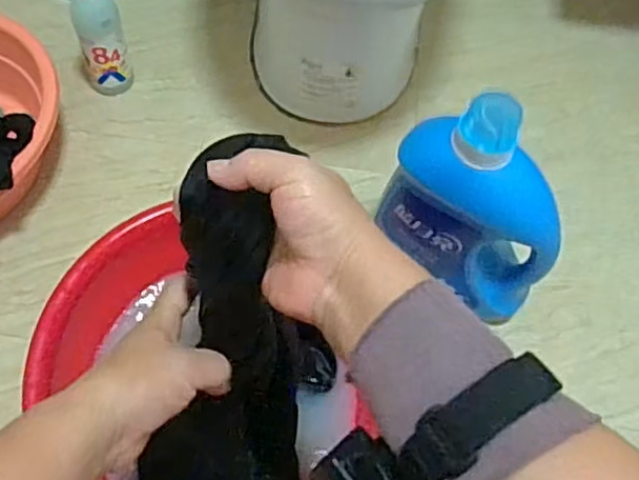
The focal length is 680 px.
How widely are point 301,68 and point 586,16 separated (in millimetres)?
501

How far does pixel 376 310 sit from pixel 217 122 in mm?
646

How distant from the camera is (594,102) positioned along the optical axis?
98.0 centimetres

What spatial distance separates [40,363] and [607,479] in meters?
0.551

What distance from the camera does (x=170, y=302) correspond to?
465mm

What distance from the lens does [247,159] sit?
14.63 inches

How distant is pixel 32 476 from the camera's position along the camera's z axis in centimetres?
34.7

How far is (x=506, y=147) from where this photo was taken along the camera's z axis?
2.129 feet

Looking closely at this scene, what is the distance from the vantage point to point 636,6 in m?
1.082

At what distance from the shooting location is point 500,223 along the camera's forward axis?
711 mm

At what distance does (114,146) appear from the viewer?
0.913 metres

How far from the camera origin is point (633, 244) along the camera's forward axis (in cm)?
88.2

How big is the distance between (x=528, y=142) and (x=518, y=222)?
255 millimetres

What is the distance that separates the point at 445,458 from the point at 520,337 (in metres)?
0.545

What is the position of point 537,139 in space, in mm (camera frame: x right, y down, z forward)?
(295, -140, 928)

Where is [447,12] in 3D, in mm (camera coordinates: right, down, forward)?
(200, -359, 1037)

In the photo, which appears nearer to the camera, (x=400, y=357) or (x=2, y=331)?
(x=400, y=357)

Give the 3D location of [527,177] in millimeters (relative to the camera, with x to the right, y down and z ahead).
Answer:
(208, -66, 693)

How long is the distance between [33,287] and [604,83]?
0.833 m
